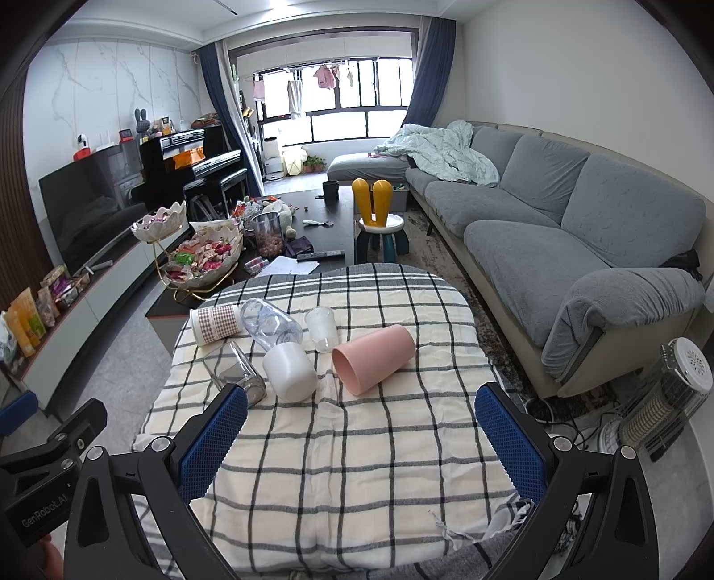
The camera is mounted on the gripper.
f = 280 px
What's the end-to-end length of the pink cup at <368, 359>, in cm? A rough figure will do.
12 centimetres.
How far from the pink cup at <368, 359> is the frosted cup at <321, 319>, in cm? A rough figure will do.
13 centimetres.
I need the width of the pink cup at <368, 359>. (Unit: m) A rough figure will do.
0.07 metres.
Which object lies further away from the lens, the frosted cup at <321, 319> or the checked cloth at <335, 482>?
The frosted cup.
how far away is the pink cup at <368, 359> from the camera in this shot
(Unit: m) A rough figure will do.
0.36 metres.
